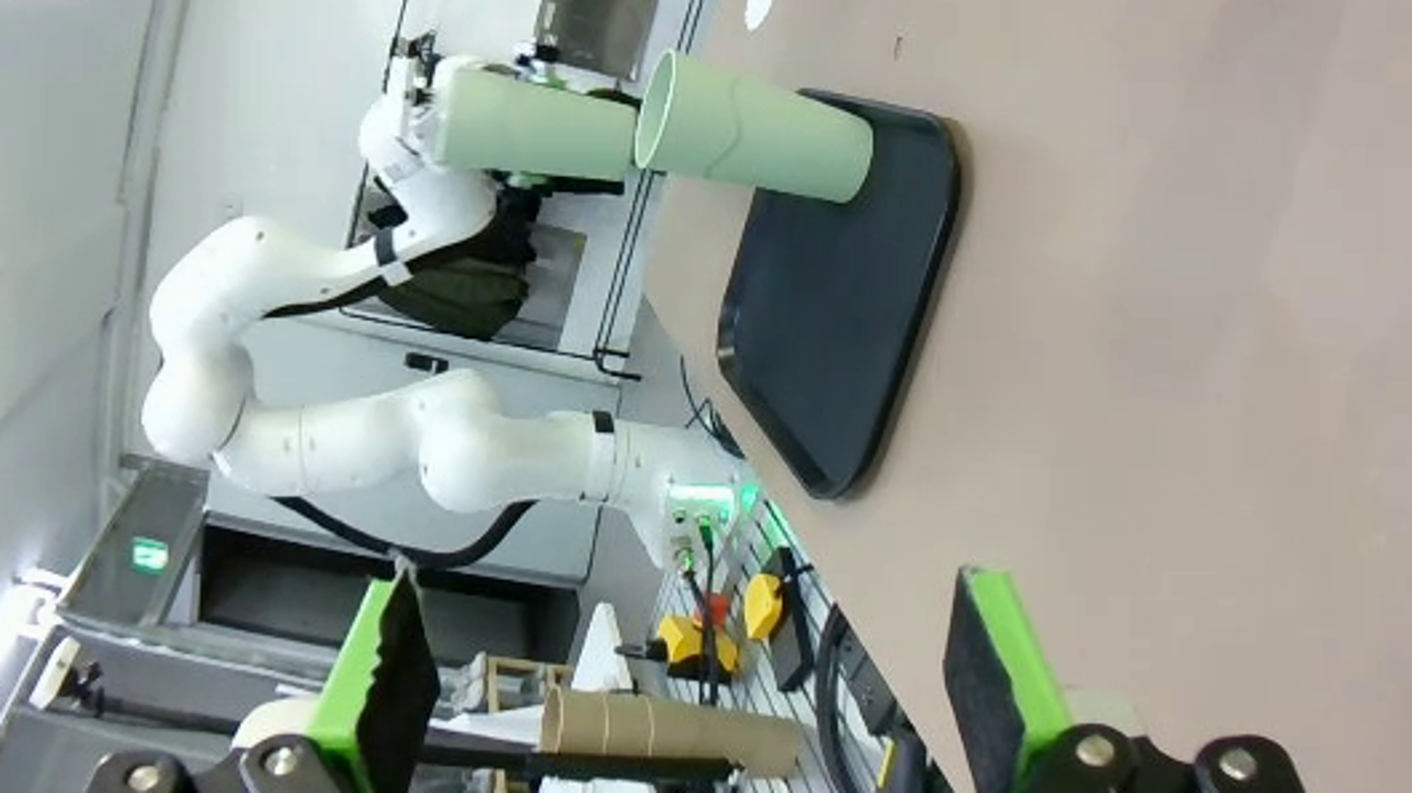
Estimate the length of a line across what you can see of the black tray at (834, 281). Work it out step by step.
Real size ≈ 26.3 cm
Opposite edges: (777, 448), (890, 109)
Apparent size = √((890 − 777)² + (448 − 109)²) = 357 px
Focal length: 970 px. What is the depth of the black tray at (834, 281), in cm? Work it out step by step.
Depth = focal length × real size / apparent size = 970 × 26.3 / 357 = 71.5 cm
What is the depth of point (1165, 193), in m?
0.388
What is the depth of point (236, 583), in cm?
436.1
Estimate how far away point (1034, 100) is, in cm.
50.2
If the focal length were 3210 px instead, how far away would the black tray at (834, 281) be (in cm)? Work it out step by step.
Depth = focal length × real size / apparent size = 3210 × 26.3 / 357 = 236.5 cm
